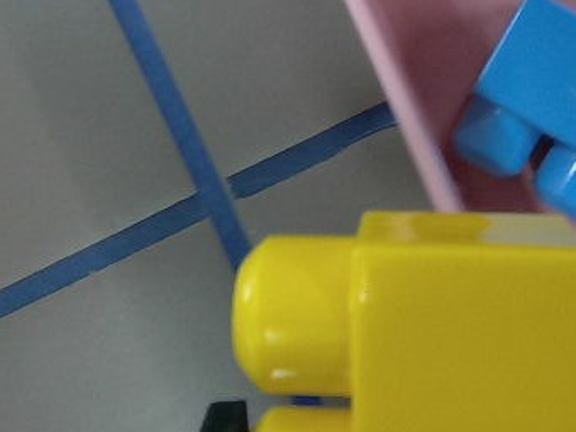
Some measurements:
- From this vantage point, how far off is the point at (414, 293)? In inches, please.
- 4.7 inches.
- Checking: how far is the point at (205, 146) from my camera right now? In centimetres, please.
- 30.4 centimetres.
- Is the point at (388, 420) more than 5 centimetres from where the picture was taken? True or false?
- True.
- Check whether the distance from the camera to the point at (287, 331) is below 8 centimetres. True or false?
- False.
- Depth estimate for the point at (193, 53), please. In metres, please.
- 0.302 metres.
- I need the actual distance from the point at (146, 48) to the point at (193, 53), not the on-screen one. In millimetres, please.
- 19 millimetres.
